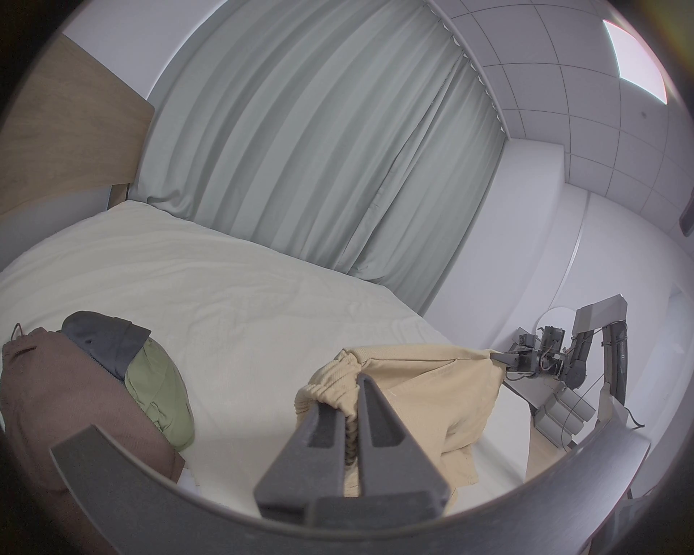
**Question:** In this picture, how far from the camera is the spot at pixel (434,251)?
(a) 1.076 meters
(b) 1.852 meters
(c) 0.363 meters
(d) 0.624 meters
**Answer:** (b) 1.852 meters

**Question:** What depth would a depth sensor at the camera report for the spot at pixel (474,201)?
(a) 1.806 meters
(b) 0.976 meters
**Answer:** (a) 1.806 meters

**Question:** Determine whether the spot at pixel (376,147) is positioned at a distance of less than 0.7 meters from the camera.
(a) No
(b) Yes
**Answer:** (a) No

